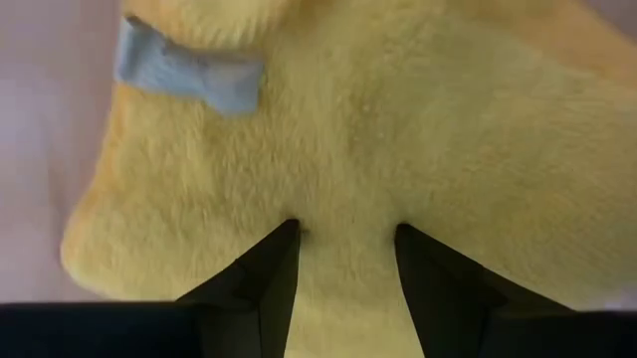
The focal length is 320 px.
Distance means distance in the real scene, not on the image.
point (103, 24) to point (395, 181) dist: 0.102 metres
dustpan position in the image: not found
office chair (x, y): not found
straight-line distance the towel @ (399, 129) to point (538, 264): 0.068 metres
